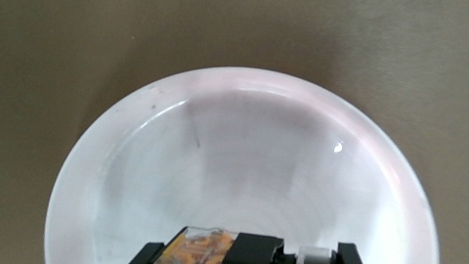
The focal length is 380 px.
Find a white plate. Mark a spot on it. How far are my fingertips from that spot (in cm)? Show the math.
Where the fingertips would meet: at (253, 259), depth ≈ 16.4 cm
White plate: at (250, 150), depth ≈ 18.4 cm
Forward = object depth - fingertip depth = 18.4 - 16.4 = 2.0 cm
Right of the fingertips ≈ -0.2 cm
Down from the fingertips ≈ -4.6 cm
Distance = sqrt(forward^2 + right^2 + down^2) = sqrt(2.0^2 + (-0.2)^2 + (-4.6)^2) = 5.0 cm
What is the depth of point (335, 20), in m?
0.18
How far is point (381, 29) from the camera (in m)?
0.18
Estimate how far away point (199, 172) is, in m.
0.19
